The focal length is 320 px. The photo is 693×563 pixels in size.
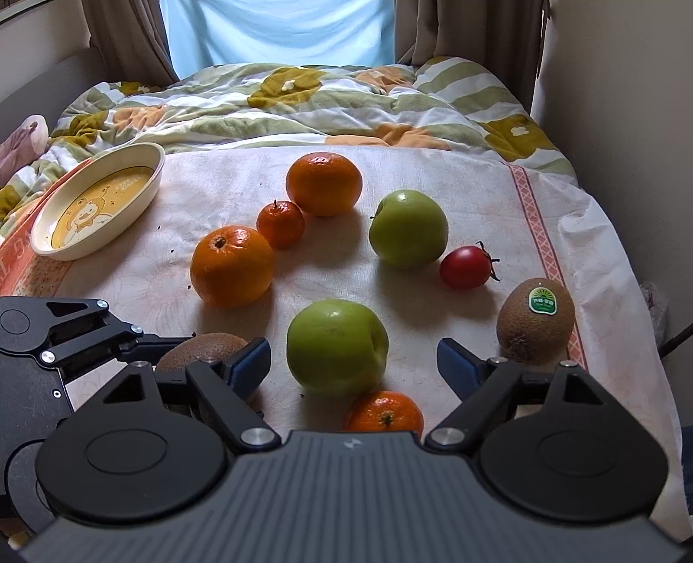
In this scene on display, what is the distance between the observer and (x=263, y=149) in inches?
14.25

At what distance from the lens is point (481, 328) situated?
19.8 cm

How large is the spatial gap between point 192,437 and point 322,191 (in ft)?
0.69

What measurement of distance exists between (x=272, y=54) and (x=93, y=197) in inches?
52.32

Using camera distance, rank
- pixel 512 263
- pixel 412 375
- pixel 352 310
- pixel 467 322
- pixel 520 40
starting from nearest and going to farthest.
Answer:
pixel 352 310
pixel 412 375
pixel 467 322
pixel 512 263
pixel 520 40

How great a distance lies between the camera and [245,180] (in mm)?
313

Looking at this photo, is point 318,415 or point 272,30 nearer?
point 318,415

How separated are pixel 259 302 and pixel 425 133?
2.079 feet

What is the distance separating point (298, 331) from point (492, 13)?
135.7 centimetres

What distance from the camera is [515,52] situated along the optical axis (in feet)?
3.20

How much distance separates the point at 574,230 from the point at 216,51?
67.08 inches

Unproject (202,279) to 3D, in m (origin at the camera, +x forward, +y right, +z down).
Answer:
(0.190, -0.094, 0.008)

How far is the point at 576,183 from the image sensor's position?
52.4 centimetres

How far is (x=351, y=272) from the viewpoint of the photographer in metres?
0.23

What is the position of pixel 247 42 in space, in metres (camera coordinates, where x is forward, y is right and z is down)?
(1.225, -0.494, -1.078)

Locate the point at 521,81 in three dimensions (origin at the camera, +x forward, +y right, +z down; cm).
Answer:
(104.1, 71.0, -77.0)

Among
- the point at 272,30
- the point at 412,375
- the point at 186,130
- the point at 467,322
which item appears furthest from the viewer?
the point at 272,30

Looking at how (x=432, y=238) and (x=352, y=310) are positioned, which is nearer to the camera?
(x=352, y=310)

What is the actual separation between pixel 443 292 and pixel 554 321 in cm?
8.2

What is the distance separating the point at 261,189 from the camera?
301 mm

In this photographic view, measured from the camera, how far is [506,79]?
3.520 feet

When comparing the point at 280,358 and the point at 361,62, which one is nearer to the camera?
the point at 280,358

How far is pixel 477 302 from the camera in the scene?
0.21 metres
